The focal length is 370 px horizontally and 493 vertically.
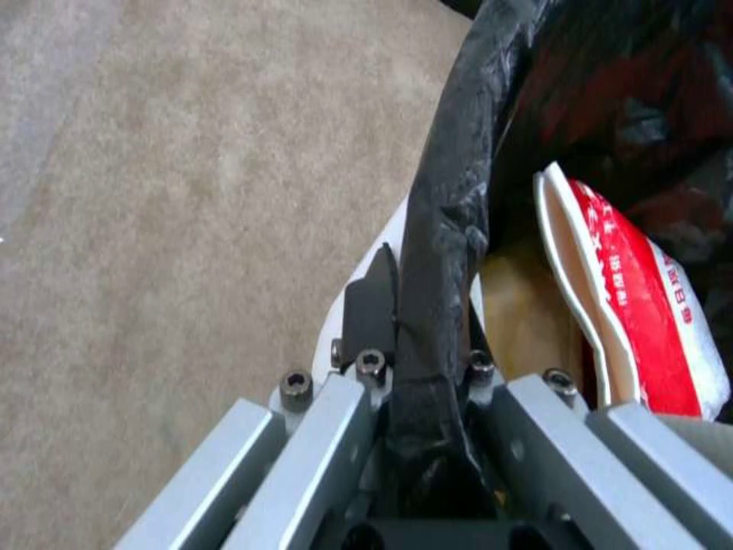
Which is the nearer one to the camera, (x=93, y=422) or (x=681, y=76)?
(x=681, y=76)

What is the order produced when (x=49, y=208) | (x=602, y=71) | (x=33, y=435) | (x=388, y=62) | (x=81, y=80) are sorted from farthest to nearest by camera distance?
1. (x=388, y=62)
2. (x=81, y=80)
3. (x=49, y=208)
4. (x=33, y=435)
5. (x=602, y=71)

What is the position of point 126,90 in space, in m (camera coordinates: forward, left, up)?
(0.573, 0.370, 0.215)

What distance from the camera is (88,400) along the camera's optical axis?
412mm

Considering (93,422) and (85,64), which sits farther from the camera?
(85,64)

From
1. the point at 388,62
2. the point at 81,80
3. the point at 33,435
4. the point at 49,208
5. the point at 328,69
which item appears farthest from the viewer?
the point at 388,62

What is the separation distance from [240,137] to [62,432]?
15.52 inches

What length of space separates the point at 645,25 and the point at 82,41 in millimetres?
723

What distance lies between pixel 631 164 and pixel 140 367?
0.495 metres

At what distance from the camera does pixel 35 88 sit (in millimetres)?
514

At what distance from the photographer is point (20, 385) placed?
393mm

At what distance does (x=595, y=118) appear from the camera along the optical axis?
0.166 meters

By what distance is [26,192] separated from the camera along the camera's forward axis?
0.462 m

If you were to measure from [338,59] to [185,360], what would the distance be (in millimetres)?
559

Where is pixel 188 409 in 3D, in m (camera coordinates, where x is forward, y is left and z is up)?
(0.448, 0.213, -0.122)

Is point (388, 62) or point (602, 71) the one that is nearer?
point (602, 71)

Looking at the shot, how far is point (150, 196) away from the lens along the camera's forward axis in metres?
0.526

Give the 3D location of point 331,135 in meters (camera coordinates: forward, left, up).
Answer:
(0.700, 0.062, 0.196)

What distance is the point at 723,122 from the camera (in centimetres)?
15.4

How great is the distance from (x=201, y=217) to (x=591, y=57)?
517 millimetres

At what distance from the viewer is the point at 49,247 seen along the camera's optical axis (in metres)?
0.451

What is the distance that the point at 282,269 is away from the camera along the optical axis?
0.562 metres
